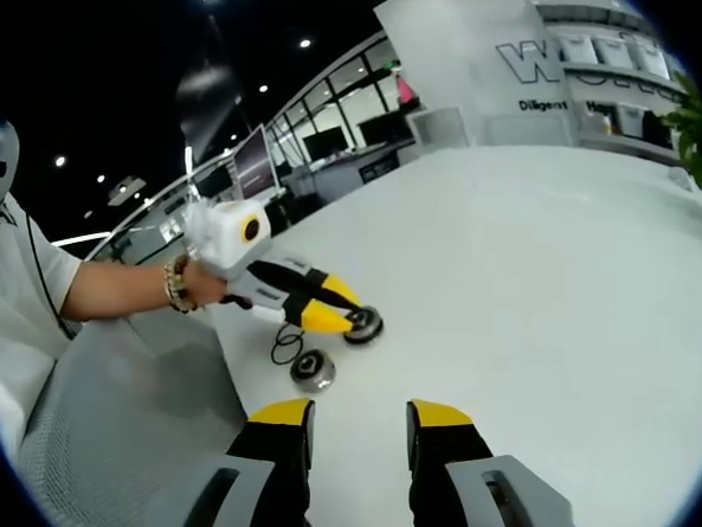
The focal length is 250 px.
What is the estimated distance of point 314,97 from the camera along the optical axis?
3.973m

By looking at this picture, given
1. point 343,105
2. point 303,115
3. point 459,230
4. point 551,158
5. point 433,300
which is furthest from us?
point 303,115

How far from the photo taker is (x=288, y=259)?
27.1 cm

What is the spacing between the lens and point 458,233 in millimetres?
357

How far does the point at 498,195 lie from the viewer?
427 millimetres

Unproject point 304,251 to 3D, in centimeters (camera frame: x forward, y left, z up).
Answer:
(53.3, 10.0, 2.6)

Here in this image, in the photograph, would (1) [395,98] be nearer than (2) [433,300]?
No

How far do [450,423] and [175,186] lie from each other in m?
6.246

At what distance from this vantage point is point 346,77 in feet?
10.908

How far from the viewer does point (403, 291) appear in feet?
0.955

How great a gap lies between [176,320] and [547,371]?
0.502m

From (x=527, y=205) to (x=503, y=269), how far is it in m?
0.204

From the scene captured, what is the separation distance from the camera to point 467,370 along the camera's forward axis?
171 mm

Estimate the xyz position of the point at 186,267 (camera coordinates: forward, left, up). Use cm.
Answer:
(24.2, 18.9, -0.1)

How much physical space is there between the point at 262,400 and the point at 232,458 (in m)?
0.196

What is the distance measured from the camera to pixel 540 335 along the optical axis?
162 mm

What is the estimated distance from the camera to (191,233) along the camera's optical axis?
206 millimetres

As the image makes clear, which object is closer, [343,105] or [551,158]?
[551,158]

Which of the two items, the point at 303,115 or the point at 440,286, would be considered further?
the point at 303,115

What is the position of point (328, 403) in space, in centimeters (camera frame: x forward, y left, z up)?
(19.4, 2.1, -12.2)

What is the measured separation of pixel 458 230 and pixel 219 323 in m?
0.444

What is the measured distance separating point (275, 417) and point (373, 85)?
4.227 m

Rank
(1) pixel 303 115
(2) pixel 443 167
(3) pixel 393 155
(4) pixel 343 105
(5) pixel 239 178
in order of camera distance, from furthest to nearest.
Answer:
(1) pixel 303 115
(4) pixel 343 105
(3) pixel 393 155
(5) pixel 239 178
(2) pixel 443 167
